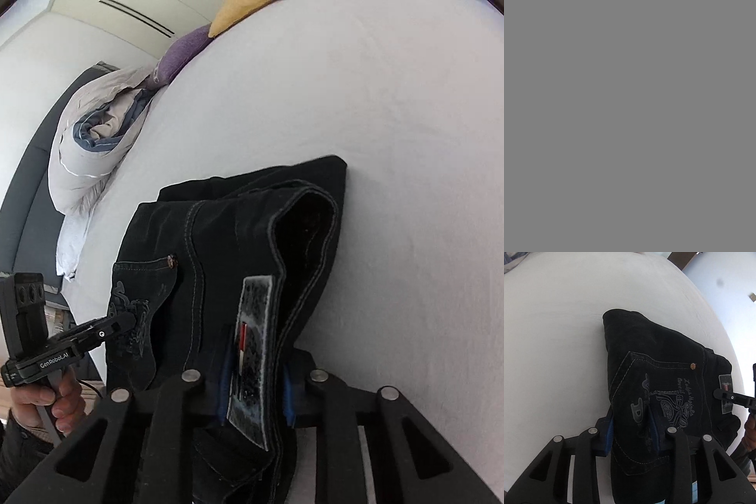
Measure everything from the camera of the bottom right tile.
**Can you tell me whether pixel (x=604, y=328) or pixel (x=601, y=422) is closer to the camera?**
pixel (x=601, y=422)

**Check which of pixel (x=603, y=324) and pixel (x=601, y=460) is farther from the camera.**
pixel (x=603, y=324)

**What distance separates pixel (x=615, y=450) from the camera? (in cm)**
9.8

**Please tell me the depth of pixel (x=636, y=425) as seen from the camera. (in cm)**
10.2

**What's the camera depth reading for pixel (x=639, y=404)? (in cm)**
10.7

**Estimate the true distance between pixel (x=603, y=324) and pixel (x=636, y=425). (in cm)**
14.8

